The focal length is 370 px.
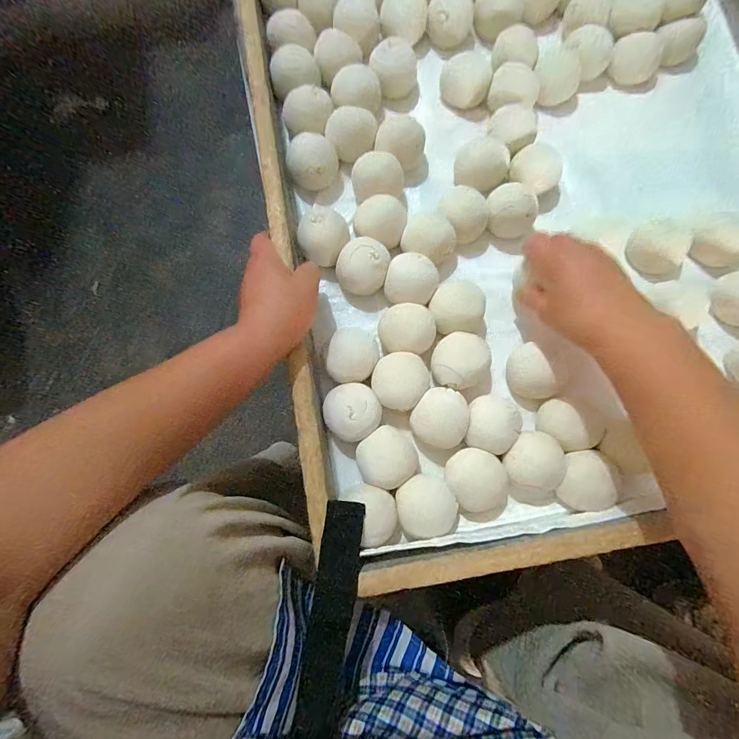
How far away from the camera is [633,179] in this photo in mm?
432

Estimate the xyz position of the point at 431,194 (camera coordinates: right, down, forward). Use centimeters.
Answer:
(7.0, -19.7, 42.0)

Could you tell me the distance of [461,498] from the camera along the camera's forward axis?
1.089 ft

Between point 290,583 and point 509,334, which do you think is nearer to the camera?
point 290,583

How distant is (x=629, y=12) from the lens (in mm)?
430

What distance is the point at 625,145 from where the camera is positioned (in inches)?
17.47

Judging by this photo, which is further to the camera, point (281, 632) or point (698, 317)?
point (698, 317)

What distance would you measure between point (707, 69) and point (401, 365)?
0.54 meters

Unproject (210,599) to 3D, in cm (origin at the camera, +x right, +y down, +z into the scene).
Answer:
(-9.3, 13.5, 21.8)

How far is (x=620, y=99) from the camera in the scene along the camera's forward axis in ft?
1.50

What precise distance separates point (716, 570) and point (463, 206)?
0.35m

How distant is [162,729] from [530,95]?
62.7 cm

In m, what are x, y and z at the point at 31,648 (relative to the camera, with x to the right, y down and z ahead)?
(-0.167, 0.138, 0.184)

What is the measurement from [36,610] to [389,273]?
0.35 m

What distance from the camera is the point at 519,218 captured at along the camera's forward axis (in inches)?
15.52

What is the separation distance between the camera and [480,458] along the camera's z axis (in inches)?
13.25

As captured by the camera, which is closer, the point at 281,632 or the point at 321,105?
the point at 281,632

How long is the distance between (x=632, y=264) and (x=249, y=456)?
0.44 meters

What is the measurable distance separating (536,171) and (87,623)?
0.52 metres

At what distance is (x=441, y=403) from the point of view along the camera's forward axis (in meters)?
0.35

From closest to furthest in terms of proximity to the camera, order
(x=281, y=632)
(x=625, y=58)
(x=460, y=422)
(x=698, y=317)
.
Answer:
(x=281, y=632), (x=460, y=422), (x=698, y=317), (x=625, y=58)

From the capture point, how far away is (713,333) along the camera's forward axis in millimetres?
387

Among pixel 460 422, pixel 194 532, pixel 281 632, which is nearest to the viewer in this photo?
pixel 194 532
